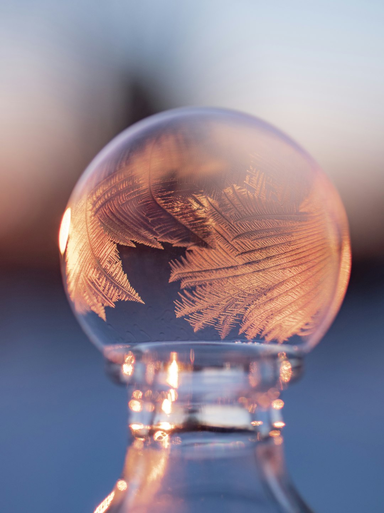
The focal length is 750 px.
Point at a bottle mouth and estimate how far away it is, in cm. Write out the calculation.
Pixel: (206, 359)
Endpoints: (105, 357), (301, 361)
Size in the image = √((301 - 105)² + (361 - 357)²) = 196 px
Real size ≈ 2.9 cm
Distance = focal length × real size / size in the image = 750 × 2.9 / 196 = 11.1 cm
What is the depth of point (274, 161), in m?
0.110
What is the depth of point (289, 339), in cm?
11.5
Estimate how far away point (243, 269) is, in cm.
10.8
